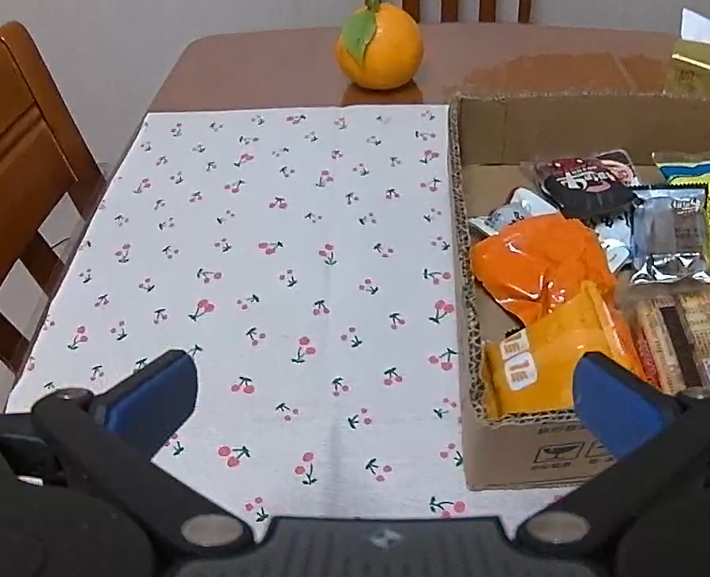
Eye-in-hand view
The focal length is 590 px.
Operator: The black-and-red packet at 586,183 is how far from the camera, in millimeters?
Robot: 352 mm
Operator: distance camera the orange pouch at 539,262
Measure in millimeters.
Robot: 315 mm
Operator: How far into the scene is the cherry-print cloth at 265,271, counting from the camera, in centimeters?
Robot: 38.0 cm
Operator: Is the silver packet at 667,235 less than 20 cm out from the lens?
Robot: No
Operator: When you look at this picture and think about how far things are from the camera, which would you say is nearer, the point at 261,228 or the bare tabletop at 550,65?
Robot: The point at 261,228
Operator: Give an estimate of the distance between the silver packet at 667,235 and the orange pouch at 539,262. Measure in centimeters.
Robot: 8.7 cm
